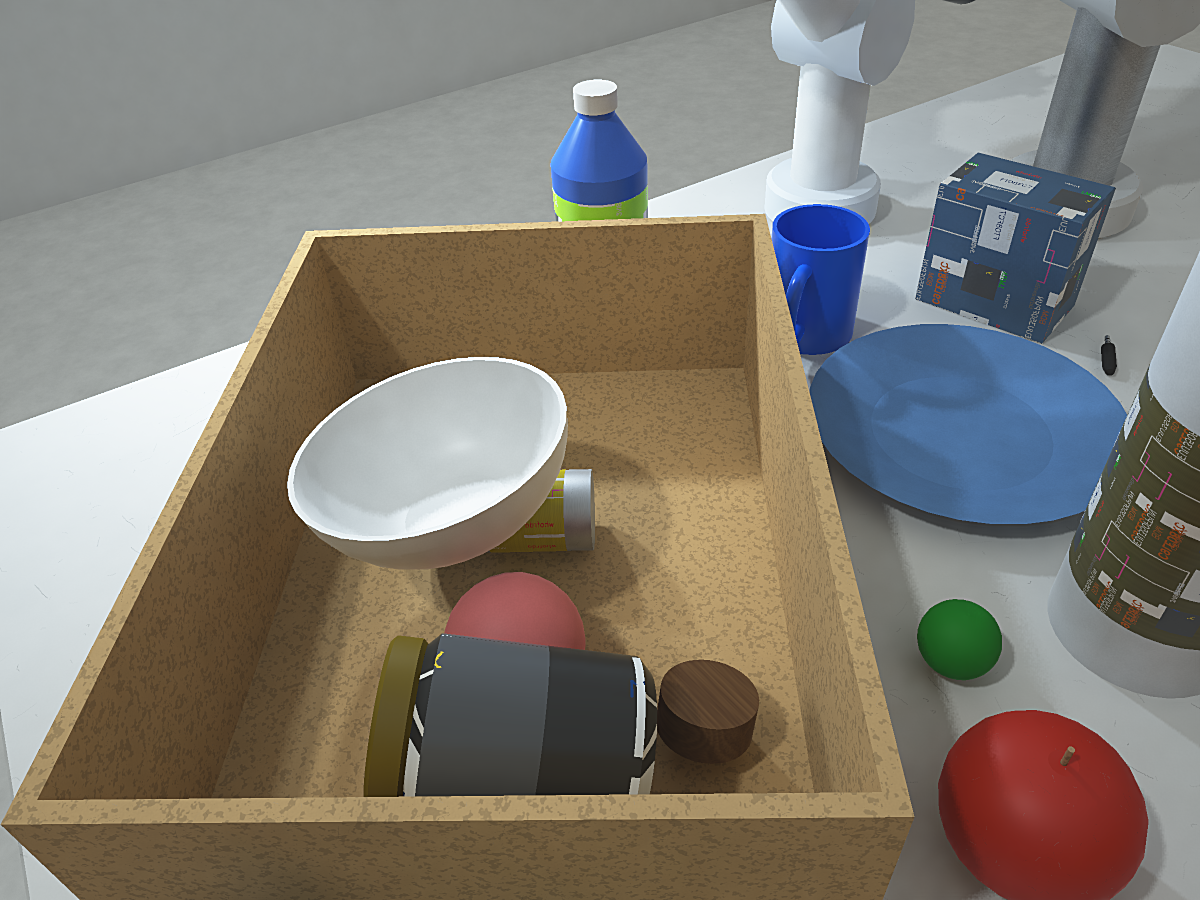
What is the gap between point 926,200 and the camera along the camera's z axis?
0.836 metres

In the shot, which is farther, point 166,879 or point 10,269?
point 10,269

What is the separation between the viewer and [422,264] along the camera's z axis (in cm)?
60.6

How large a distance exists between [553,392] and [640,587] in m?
0.123

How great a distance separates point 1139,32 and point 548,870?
69.8 cm

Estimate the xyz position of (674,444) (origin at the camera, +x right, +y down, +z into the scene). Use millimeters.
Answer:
(49, -4, 602)

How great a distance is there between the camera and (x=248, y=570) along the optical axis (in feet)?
1.575

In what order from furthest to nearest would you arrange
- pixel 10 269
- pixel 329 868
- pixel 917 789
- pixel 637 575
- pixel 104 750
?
pixel 10 269
pixel 637 575
pixel 917 789
pixel 104 750
pixel 329 868

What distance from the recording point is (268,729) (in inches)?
18.06

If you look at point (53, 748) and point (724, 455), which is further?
point (724, 455)

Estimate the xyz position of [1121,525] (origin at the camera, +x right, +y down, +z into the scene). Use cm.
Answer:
(23.7, 3.4, 41.4)

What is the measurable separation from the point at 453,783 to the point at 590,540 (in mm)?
191

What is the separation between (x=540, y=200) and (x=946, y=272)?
1.887m

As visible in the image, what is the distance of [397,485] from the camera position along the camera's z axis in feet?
1.687

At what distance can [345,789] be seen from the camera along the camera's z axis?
17.03 inches

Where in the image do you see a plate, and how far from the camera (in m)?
(967, 422), 0.602 m

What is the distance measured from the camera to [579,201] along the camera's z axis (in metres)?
0.645

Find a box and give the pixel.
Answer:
(1011, 244)

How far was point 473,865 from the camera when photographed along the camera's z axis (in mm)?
319
